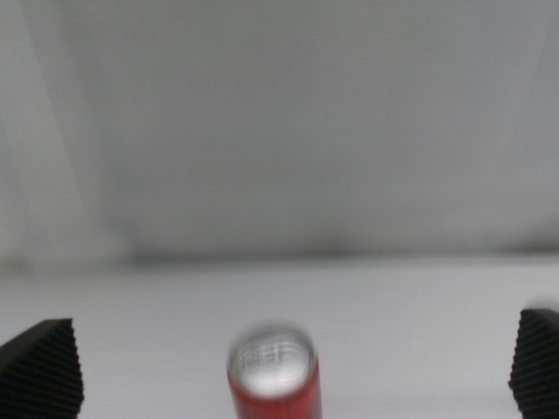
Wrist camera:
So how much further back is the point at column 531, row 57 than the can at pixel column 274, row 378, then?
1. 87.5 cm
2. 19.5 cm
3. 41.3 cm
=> 2
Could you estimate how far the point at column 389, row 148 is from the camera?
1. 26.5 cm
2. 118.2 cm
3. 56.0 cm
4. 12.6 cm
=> 3
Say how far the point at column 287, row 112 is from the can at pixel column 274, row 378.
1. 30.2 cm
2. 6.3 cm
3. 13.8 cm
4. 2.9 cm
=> 1
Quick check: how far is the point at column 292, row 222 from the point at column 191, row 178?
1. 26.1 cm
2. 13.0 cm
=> 2
